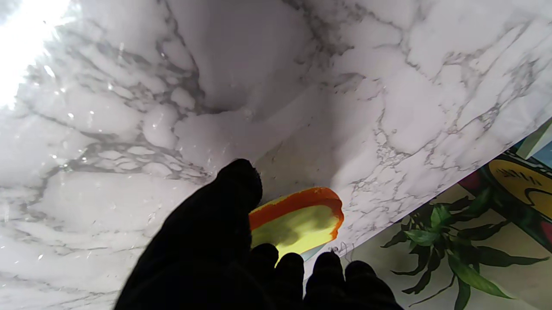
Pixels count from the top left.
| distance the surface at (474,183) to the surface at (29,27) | 0.865m |
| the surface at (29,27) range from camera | 0.065m |
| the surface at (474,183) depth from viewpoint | 0.647m |
